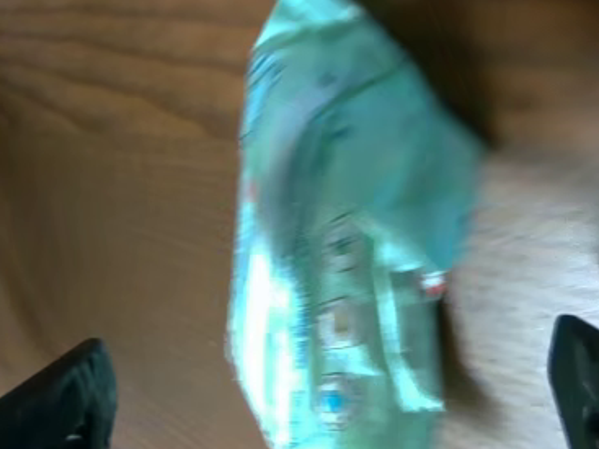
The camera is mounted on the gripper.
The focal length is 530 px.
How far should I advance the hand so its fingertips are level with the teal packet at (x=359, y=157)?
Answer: 2.4 centimetres
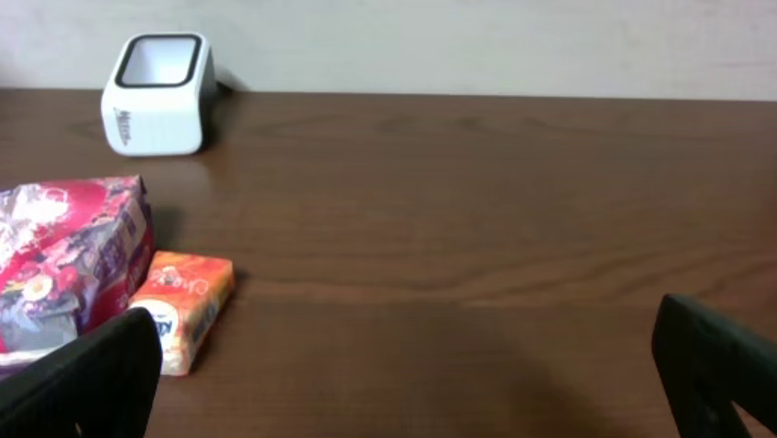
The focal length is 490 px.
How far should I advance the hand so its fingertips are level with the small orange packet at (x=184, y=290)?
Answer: 15.0 centimetres
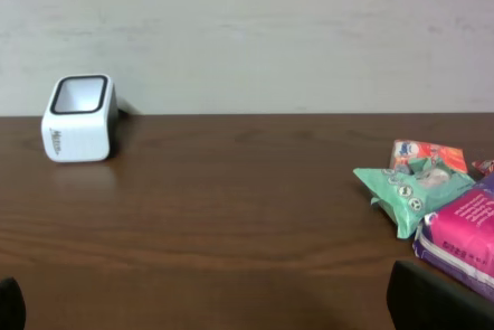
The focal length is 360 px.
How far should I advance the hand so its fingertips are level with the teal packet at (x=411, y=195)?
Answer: 22.8 centimetres
